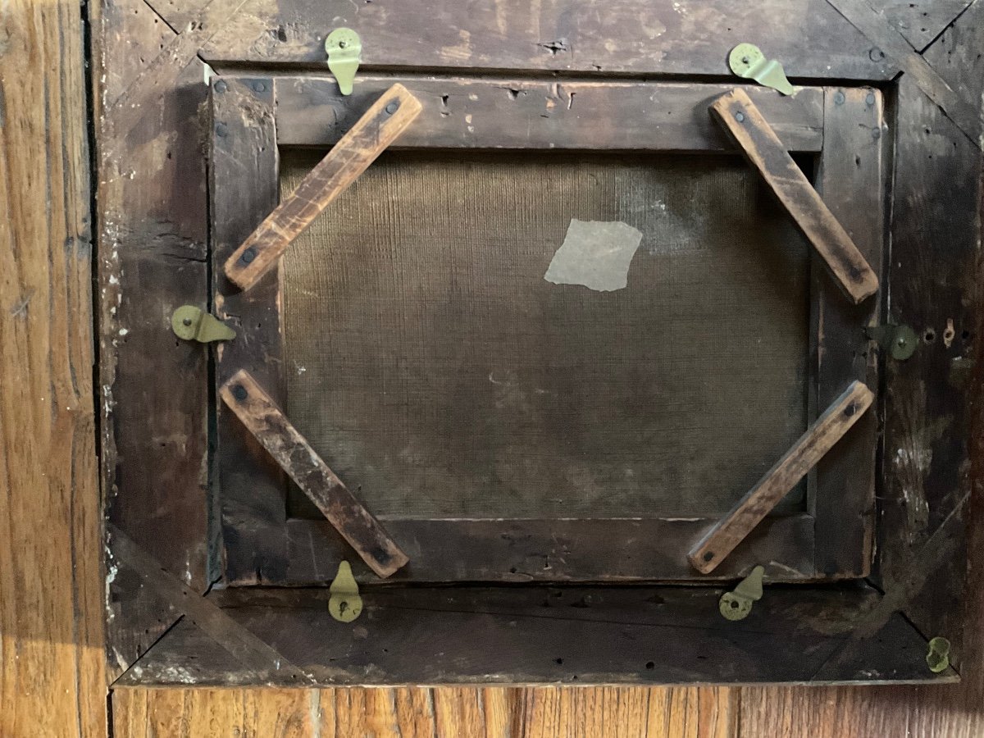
real-world larger the torn paper label/the metal fastener on frame at (343,57): The torn paper label
the wooden corner brace strip at (795,193) real-world length: 15 centimeters
the metal fastener on frame at (343,57) width estimate: 2 centimeters
the wooden corner brace strip at (795,193) est. width: 2 centimeters
dist the metal fastener on frame at (343,57) to the torn paper label at (594,255): 19 centimeters
